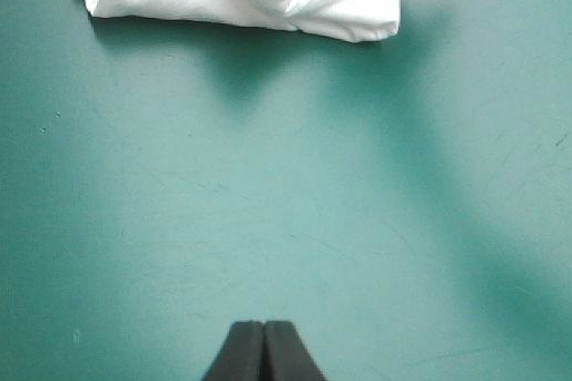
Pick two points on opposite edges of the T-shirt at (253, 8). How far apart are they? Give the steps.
Real span ≈ 21.6 cm
Edges: (87, 8), (400, 8)
Span in the image = 400 - 87 = 313 px
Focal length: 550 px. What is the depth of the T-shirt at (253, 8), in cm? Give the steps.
Distance from the camera = focal length × real span / span in the image = 550 × 21.6 / 313 = 38.0 cm
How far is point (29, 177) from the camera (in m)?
0.342
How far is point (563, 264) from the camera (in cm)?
38.7
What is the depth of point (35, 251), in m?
0.331
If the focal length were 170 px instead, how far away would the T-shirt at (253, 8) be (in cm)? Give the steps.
Distance from the camera = focal length × real span / span in the image = 170 × 21.6 / 313 = 11.7 cm
